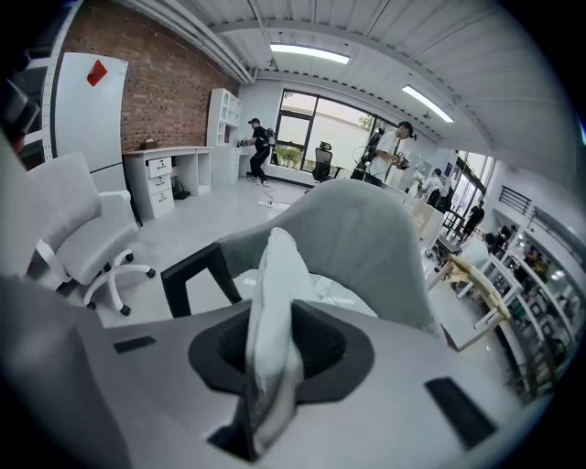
Q: quick q: the chair near (358, 243) under 20 inches from the cam? True or false?
A: true
Q: Say the depth of the spot at pixel (344, 242). Tell me briefly.
A: 12.3 inches, roughly.
Q: Depth reading at the spot at pixel (342, 250)? Tell me briefly.
A: Approximately 12.5 inches.
